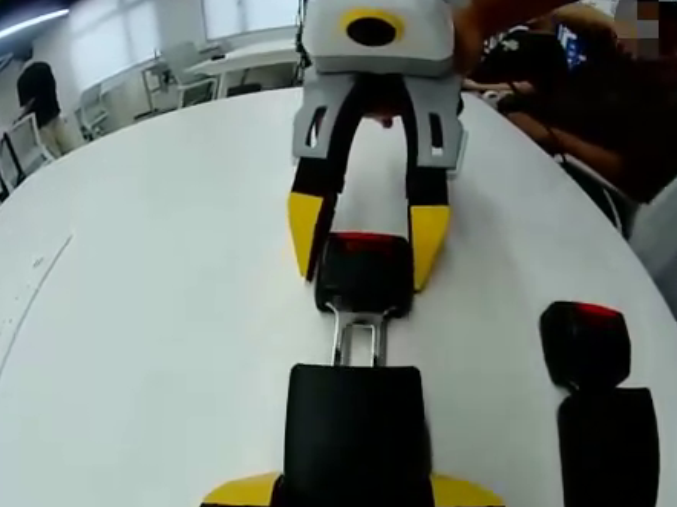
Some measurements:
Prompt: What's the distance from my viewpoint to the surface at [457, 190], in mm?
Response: 269 mm

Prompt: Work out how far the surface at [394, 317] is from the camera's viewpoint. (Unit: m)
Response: 0.170 m

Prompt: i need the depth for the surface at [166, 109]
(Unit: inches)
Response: 140.6 in

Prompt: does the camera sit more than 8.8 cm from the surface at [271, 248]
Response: yes

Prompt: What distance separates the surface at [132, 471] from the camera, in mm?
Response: 107 mm

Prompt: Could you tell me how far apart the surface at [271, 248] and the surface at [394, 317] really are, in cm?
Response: 9.6 cm

